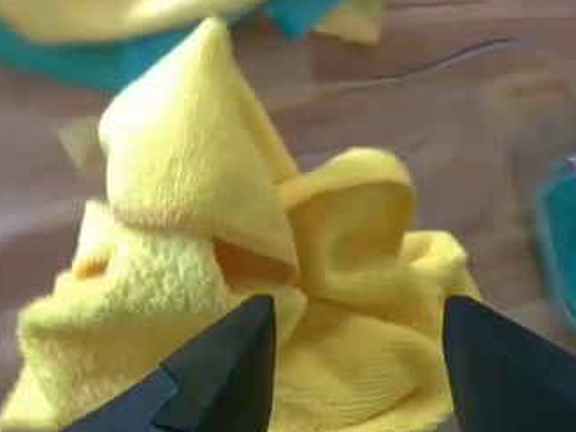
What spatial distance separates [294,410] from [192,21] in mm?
163

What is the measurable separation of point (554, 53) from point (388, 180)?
8.06 inches

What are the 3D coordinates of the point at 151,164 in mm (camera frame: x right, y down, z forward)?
(-38, -14, 161)

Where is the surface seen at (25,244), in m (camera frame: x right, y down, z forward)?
(-0.117, 0.013, 0.258)

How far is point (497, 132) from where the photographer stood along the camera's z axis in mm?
321

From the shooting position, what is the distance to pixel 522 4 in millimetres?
337

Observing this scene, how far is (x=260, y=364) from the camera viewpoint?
0.086 meters

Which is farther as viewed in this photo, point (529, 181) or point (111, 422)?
point (529, 181)

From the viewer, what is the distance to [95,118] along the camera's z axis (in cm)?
27.2

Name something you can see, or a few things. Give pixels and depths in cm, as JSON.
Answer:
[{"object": "peaked yellow towel", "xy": [259, 239], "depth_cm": 16.9}]

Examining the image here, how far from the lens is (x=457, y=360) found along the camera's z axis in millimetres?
94

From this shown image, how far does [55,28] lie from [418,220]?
0.638ft

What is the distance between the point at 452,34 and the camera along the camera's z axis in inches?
12.71

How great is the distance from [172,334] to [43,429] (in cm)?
6.7

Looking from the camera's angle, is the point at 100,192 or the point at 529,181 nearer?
the point at 100,192

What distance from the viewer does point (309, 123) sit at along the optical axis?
0.973 ft

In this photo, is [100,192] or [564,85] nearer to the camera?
[100,192]

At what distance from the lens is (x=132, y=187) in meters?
0.162
